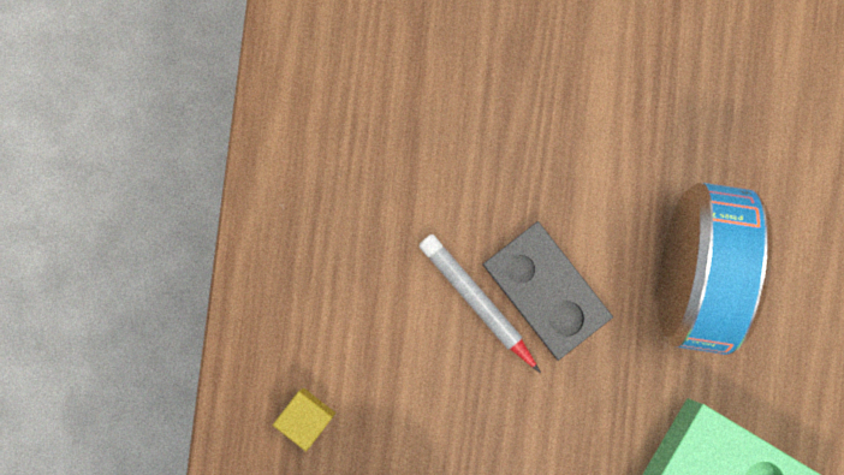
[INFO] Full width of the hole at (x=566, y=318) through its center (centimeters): 1.9
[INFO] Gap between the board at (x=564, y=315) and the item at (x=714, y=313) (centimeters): 2.4
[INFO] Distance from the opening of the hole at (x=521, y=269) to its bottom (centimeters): 0.6
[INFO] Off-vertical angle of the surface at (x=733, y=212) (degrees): 52
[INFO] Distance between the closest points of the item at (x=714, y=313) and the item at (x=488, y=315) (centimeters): 6.9
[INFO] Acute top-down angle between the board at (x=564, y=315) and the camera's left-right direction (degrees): 52
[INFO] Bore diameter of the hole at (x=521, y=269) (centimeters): 1.5
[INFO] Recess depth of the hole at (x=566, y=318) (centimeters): 0.7
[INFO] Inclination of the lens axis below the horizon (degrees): 87
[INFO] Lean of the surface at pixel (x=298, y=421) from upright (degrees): 90
